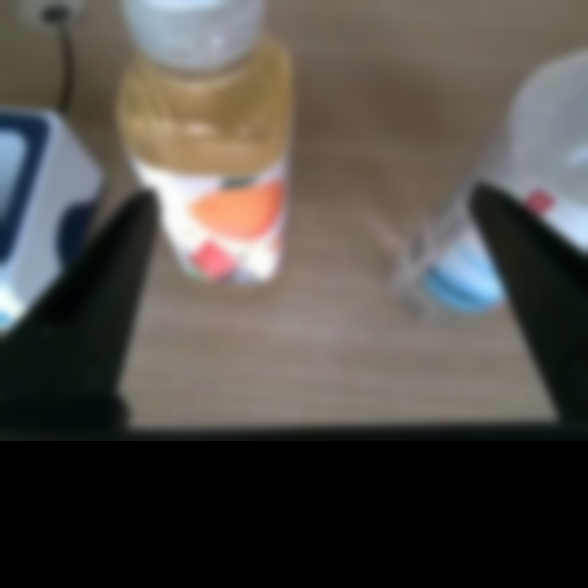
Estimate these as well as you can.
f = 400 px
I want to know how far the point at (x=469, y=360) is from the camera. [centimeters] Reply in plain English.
The camera is 24.4 cm from the point at (x=469, y=360).

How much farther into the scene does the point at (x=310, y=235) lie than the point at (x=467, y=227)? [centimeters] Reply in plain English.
My estimate is 11.2 cm.

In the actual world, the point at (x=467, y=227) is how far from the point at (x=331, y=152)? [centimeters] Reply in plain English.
Just about 15.9 cm.

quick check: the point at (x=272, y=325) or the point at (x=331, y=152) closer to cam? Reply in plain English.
The point at (x=272, y=325) is closest.

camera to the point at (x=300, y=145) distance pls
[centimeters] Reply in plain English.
31.3 cm from the camera.

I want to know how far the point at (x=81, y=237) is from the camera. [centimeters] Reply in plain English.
It's 26.2 cm away.

